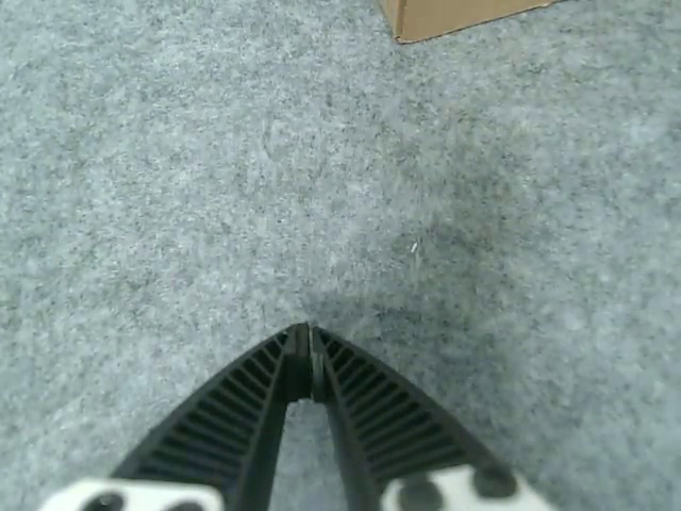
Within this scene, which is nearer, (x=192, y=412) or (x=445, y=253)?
(x=192, y=412)

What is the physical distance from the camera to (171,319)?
164 millimetres

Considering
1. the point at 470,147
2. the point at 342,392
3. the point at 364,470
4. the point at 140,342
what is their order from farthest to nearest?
the point at 470,147 > the point at 140,342 > the point at 342,392 > the point at 364,470

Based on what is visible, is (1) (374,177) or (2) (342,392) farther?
(1) (374,177)

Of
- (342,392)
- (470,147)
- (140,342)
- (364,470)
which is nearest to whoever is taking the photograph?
(364,470)

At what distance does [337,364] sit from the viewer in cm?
11.4

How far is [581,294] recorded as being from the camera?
0.17 m

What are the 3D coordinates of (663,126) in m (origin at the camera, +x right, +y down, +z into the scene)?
(0.127, -0.051, 0.188)

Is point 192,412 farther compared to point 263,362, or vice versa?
point 263,362

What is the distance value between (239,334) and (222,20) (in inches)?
5.35

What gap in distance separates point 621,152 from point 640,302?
5.9 centimetres

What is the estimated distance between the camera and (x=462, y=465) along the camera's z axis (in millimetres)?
77

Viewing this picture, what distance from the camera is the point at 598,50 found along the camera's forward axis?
0.20 m

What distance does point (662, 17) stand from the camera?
0.675ft

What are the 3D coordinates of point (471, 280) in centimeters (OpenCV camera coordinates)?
(4.6, 0.9, 16.8)

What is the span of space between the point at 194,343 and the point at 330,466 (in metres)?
0.06

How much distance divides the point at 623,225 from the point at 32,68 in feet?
0.79

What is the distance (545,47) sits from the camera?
201 millimetres

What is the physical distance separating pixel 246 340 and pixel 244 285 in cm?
1.9

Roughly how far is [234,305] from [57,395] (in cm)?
6.3

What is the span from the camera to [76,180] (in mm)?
182

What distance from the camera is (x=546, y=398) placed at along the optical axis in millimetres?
155

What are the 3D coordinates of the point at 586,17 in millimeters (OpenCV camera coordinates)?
(106, -102, 206)
